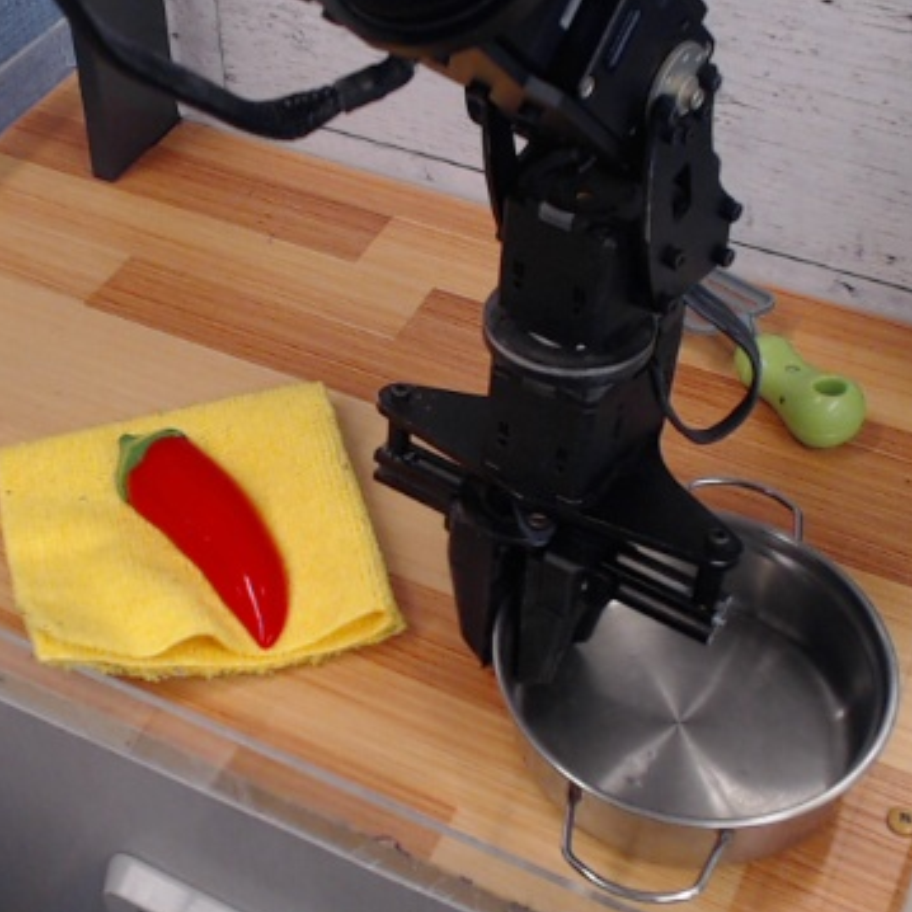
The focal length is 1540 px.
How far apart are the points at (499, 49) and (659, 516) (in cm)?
14.7
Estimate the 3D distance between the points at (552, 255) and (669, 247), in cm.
2.5
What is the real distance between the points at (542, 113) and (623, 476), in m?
0.120
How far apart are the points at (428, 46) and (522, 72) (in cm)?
3.1
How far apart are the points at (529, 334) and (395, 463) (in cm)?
7.6
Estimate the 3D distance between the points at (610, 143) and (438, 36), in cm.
6.3
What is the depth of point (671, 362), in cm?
38.4
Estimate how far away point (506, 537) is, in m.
0.403
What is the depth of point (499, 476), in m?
0.382
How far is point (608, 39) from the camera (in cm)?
27.7
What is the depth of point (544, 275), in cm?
34.0
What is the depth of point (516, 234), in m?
0.339
